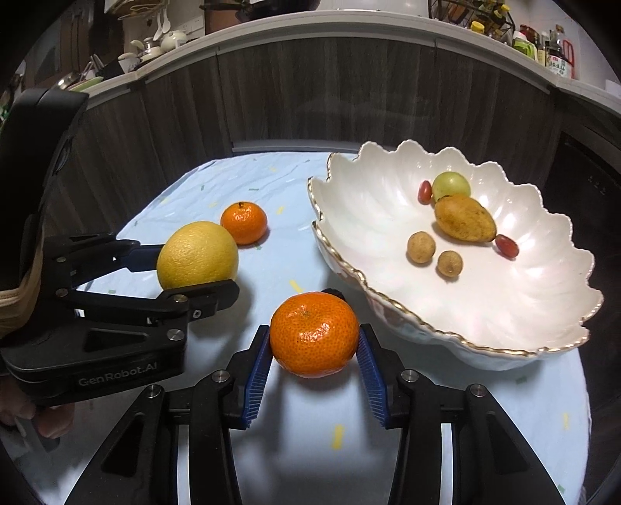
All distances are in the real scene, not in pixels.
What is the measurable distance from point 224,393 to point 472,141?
2.386ft

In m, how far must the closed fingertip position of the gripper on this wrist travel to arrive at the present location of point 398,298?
0.07

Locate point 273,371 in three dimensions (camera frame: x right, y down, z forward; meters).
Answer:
(-0.027, 0.068, 0.147)

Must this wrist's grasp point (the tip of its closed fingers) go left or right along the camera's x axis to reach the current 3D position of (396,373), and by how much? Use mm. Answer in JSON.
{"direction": "right", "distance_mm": 29}

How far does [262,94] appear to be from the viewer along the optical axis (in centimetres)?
53.7

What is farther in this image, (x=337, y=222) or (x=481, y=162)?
(x=481, y=162)

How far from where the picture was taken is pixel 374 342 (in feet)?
0.32

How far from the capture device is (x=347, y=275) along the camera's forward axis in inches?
5.41

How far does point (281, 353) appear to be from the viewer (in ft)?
0.34

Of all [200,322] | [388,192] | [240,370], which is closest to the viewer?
[240,370]

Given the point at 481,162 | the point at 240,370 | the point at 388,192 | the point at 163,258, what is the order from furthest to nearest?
the point at 481,162, the point at 388,192, the point at 163,258, the point at 240,370

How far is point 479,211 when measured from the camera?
7.77 inches

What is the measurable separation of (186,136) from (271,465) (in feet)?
3.04

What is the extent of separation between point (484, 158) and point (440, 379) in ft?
2.17

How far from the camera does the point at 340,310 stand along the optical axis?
11.0 cm

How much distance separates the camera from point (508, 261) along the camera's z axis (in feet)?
0.64

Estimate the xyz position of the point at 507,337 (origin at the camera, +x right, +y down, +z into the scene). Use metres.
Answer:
(0.147, 0.053, 0.132)

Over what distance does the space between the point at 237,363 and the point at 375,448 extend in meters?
0.10

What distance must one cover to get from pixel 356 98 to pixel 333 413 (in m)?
0.65

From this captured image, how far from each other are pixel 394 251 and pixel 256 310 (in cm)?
13.2

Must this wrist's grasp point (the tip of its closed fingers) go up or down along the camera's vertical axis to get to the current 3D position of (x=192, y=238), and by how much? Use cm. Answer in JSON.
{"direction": "up", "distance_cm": 5.4}

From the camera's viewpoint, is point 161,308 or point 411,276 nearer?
point 161,308

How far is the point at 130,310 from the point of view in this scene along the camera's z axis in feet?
0.26

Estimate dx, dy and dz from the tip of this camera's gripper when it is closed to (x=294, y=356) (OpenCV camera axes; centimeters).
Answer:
(-1.0, 0.3, -2.8)

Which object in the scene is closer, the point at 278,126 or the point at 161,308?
the point at 161,308

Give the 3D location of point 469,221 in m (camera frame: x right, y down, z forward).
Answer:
(0.151, -0.045, 0.194)

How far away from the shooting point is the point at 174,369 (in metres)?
0.08
